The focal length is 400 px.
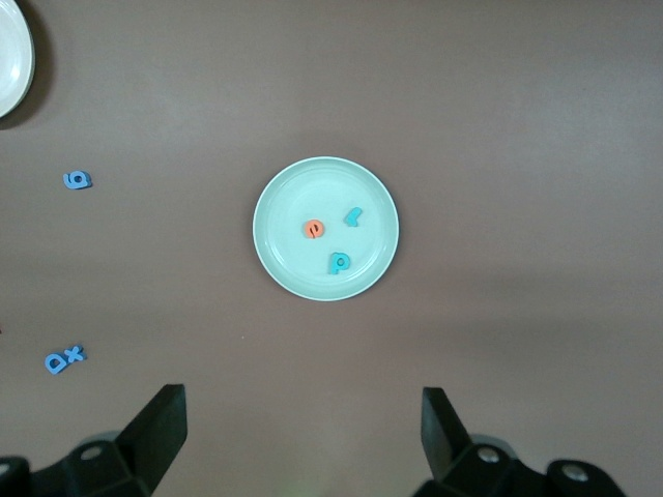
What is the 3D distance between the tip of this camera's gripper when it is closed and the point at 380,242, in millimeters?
410

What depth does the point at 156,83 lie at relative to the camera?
0.54m

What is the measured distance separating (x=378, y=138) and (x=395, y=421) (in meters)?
0.43

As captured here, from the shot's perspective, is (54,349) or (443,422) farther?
(54,349)

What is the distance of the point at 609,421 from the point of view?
0.61 metres

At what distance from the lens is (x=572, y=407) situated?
0.61 m

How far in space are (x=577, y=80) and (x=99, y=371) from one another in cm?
81.2

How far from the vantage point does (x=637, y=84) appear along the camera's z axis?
52.1cm

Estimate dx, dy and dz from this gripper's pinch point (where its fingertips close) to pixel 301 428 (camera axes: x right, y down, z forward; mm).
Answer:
(-40, 222, 467)

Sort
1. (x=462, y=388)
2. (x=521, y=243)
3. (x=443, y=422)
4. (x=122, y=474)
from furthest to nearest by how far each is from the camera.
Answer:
(x=462, y=388) > (x=521, y=243) > (x=443, y=422) > (x=122, y=474)

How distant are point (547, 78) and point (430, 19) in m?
0.17

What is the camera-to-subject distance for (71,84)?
54.8cm

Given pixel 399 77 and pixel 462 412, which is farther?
pixel 462 412

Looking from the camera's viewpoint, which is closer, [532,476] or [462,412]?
[532,476]

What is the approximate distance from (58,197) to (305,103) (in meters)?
0.38

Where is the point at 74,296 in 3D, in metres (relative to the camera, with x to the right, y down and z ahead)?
(-0.396, 0.071, 0.606)

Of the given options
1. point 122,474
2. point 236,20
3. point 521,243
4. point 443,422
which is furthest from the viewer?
point 521,243

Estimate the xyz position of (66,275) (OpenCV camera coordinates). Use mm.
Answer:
(-404, 39, 600)

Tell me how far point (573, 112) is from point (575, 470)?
1.839 ft

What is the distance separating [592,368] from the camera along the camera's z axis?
23.40 inches

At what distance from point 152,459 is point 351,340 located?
1.610ft

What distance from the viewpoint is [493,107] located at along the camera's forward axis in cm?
53.3

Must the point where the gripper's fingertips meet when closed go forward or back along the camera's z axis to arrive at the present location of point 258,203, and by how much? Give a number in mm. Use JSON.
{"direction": "forward", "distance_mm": 378}

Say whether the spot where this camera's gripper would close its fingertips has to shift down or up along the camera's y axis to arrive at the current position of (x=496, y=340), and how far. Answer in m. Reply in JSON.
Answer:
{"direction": "down", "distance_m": 0.074}

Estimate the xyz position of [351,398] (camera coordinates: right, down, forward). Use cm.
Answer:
(2.7, 22.9, 61.8)

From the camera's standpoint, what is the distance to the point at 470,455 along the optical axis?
4.15 inches

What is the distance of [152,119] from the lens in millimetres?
553
